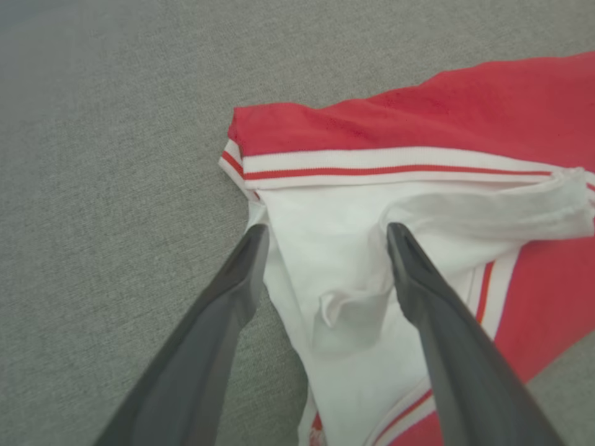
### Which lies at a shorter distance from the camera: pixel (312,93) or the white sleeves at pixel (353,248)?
The white sleeves at pixel (353,248) sits closer.

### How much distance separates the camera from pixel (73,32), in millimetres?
About 235 mm from the camera.

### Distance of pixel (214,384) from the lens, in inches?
It's 2.6 in away.

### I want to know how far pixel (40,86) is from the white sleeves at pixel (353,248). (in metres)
Straight line: 0.242 m.

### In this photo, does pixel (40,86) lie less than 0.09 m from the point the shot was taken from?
No.

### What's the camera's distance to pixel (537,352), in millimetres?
Around 128 mm.

